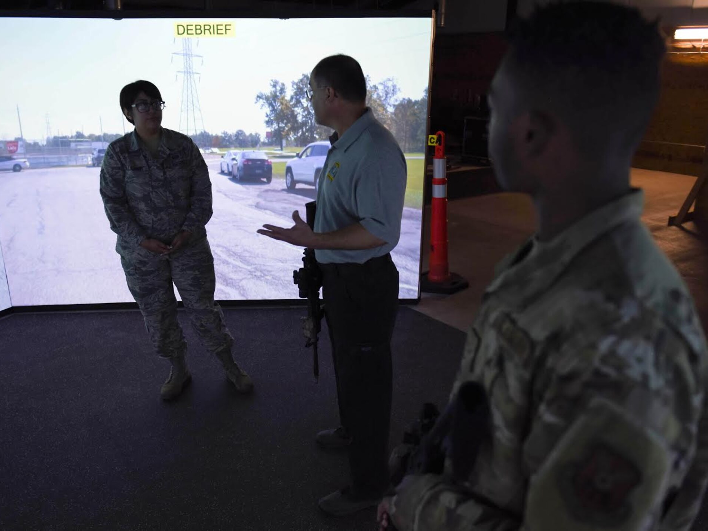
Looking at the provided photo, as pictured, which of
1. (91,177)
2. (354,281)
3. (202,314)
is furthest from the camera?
(91,177)

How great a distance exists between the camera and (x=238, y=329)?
144 inches

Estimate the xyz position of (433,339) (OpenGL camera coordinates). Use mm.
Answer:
(506, -466, -3529)

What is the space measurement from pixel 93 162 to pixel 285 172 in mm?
1230

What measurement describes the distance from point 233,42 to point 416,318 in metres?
2.13

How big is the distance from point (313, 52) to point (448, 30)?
31.5 feet

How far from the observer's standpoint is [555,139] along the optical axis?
0.61 meters

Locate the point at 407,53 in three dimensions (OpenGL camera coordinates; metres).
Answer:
(0.33, 1.30, -3.40)

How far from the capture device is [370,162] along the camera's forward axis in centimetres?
176

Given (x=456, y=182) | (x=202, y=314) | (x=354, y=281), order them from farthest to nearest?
(x=456, y=182)
(x=202, y=314)
(x=354, y=281)

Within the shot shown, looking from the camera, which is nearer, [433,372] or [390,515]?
[390,515]

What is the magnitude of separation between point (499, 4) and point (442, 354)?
9.13 m

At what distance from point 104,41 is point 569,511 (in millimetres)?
3579

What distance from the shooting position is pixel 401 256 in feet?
12.9

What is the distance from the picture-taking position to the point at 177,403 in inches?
111

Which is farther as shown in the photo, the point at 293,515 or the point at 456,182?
the point at 456,182

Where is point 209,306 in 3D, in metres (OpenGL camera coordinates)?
(-0.73, -0.21, -2.82)

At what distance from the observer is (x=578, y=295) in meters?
0.57

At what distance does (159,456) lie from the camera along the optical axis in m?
2.42

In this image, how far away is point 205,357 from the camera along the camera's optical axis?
10.8 feet

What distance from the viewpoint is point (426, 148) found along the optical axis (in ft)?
12.1

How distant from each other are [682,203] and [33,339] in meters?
7.71

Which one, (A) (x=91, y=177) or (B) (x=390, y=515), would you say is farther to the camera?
(A) (x=91, y=177)
